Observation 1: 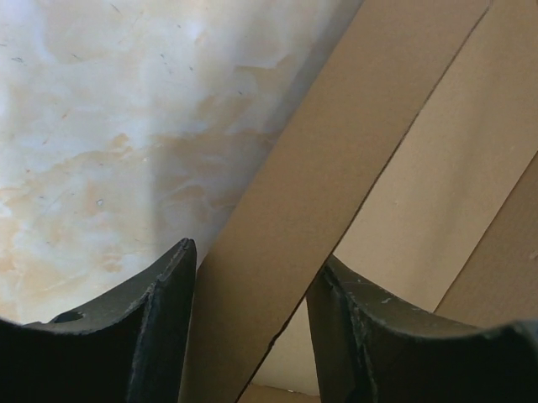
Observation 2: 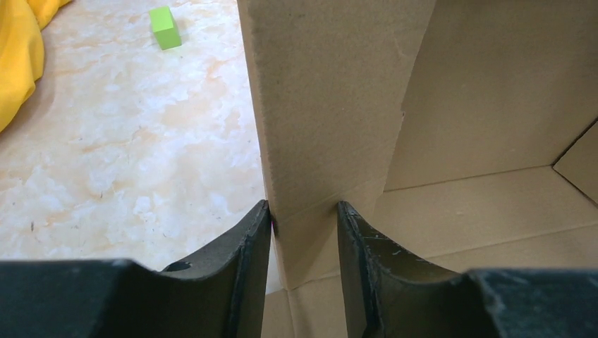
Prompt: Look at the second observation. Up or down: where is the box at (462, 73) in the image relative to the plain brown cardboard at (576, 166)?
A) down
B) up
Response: B

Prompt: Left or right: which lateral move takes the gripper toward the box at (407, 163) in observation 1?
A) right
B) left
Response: A

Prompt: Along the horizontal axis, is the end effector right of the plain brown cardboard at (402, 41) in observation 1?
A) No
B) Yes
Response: A

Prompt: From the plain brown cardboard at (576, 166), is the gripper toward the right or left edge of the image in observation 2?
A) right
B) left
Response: B

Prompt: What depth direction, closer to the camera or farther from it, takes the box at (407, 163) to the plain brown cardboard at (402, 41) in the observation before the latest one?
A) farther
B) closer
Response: B

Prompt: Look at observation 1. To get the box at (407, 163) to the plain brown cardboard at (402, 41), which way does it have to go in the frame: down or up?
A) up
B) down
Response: A

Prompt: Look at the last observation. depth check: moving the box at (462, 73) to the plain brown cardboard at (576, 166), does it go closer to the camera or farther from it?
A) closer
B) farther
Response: B

